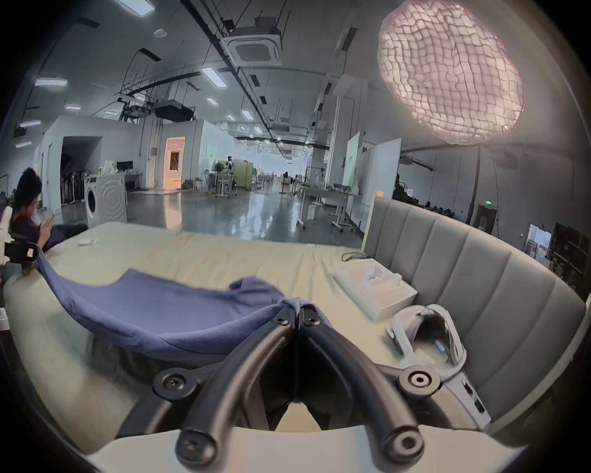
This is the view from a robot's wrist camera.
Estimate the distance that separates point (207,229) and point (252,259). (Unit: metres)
2.129 metres
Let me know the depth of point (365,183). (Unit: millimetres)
3480 millimetres
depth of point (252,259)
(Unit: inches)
30.1 inches
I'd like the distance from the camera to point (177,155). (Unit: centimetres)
577.0 centimetres
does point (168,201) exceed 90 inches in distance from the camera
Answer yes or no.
yes
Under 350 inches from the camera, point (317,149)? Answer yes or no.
yes
